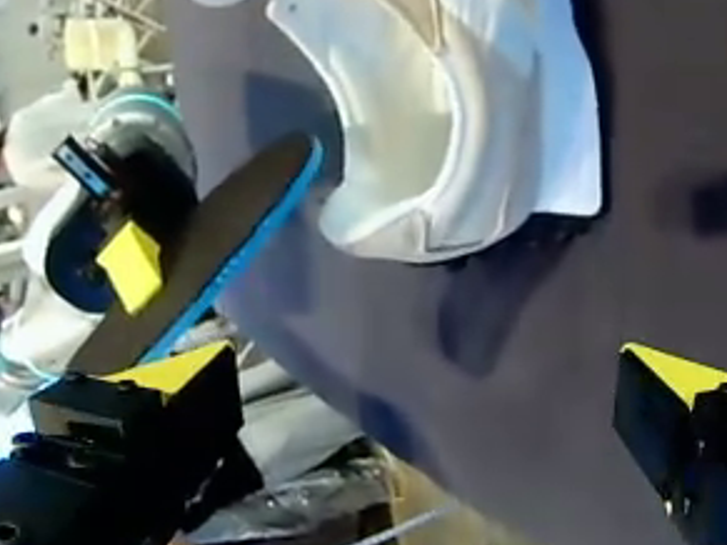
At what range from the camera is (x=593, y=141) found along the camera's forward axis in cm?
21.4

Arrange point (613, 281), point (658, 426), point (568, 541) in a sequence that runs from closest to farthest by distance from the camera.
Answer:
point (658, 426) → point (613, 281) → point (568, 541)

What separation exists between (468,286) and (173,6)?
0.752m

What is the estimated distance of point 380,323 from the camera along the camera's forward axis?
456mm

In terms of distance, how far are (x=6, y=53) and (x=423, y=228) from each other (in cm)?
791.3

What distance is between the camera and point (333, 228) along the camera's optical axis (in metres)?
0.207

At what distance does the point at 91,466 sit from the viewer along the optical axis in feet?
0.223

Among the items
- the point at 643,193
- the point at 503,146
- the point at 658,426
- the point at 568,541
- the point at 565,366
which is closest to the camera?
the point at 658,426

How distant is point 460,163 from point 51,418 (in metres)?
0.155

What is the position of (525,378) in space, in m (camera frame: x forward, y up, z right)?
(0.320, -0.070, 0.100)

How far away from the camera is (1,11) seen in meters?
5.361

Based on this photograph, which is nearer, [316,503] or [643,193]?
[643,193]

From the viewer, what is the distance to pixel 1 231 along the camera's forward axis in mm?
6009

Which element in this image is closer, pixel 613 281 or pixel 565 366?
pixel 613 281

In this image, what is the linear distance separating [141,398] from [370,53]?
0.648ft

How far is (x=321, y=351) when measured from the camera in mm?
596

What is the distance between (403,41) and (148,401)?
210 mm

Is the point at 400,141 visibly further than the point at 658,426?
Yes

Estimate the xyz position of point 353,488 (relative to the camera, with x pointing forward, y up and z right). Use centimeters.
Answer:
(251.5, -110.1, -7.5)

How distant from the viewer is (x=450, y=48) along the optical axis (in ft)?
0.548

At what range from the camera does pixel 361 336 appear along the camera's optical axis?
0.499 meters

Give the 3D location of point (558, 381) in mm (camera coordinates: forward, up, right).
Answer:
(297, -69, 113)

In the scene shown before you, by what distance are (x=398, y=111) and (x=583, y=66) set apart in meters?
0.089
